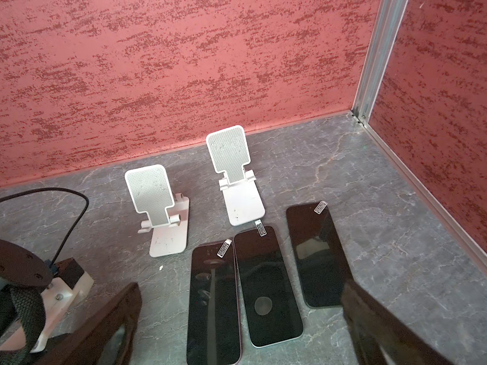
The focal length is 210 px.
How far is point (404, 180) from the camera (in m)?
0.369
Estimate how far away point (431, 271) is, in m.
0.277
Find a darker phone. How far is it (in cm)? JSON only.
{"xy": [214, 344], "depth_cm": 26.2}
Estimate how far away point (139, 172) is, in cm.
32.2
